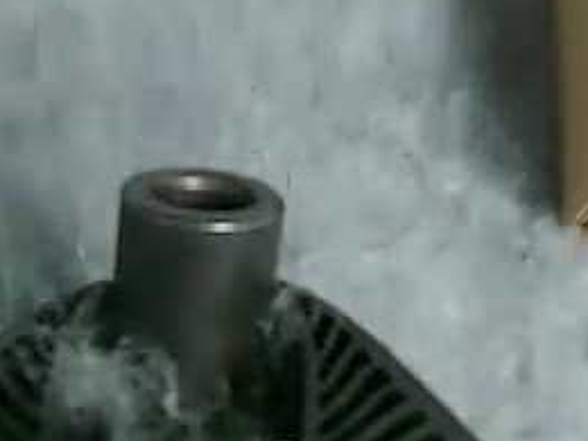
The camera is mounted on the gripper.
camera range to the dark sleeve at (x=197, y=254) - 4 inches
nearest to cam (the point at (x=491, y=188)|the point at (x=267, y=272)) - the point at (x=267, y=272)
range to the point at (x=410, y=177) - 8 inches
